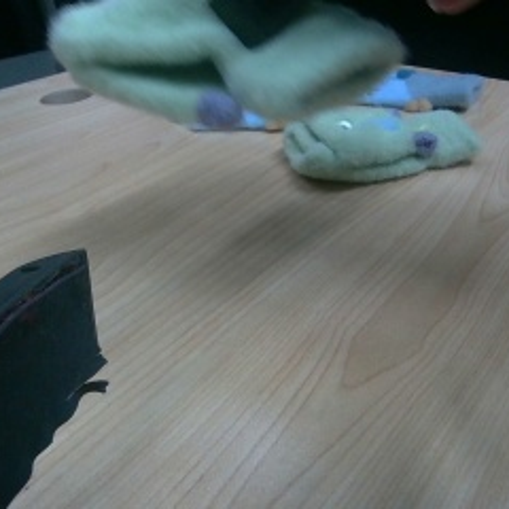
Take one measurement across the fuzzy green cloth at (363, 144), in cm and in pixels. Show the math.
Actual span: about 12.1 cm
Opposite edges: (285, 144), (480, 144)
Apparent span = 480 - 285 = 195 px
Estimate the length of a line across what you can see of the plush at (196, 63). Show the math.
Actual span: about 11.7 cm
Opposite edges: (62, 63), (397, 63)
Apparent span = 397 - 62 = 335 px
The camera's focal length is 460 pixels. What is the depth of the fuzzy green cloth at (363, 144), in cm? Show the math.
Depth = focal length * actual span / apparent span = 460 * 12.1 / 195 = 28.5 cm
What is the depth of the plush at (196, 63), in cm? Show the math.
Depth = focal length * actual span / apparent span = 460 * 11.7 / 335 = 16.1 cm
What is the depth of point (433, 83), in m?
0.370
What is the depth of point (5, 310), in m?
0.062
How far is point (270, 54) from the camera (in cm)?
15.1
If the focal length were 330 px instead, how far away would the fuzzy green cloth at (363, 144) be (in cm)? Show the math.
Depth = focal length * actual span / apparent span = 330 * 12.1 / 195 = 20.5 cm
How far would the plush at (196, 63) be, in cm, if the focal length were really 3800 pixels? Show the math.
Depth = focal length * actual span / apparent span = 3800 * 11.7 / 335 = 132.7 cm
